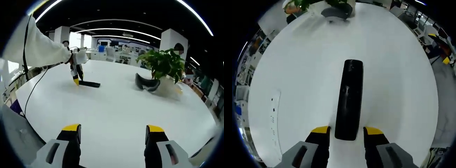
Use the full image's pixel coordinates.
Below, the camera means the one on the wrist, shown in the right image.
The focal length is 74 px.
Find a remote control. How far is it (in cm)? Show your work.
Location: (349, 98)
Endpoints: (339, 98), (361, 101)
Size in pixels = sqrt((361 - 339)^2 + (101 - 98)^2) = 22 px
True size ≈ 3.8 cm
Distance = focal length * true size / size in pixels = 74 * 3.8 / 22 = 12.8 cm
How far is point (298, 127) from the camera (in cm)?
12.9
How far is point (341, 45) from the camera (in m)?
0.18
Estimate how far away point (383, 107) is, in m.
0.14
